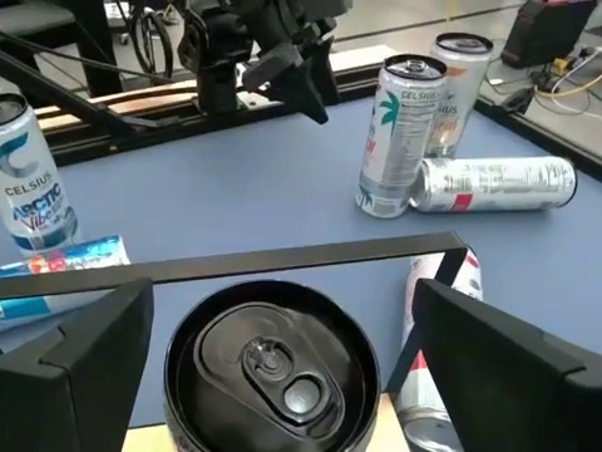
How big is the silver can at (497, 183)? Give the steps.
True size: about 16.0 cm
Opposite edges: (413, 185), (576, 183)
Size in the image = sqrt((576 - 413)^2 + (185 - 183)^2) = 163 px
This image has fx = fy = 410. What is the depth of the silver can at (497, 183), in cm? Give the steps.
Distance from the camera = focal length * true size / size in the image = 410 * 16.0 / 163 = 40.2 cm
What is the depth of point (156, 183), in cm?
48.2
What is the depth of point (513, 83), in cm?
245.7
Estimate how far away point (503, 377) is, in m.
0.073
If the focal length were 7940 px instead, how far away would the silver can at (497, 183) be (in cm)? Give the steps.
Distance from the camera = focal length * true size / size in the image = 7940 * 16.0 / 163 = 779.4 cm
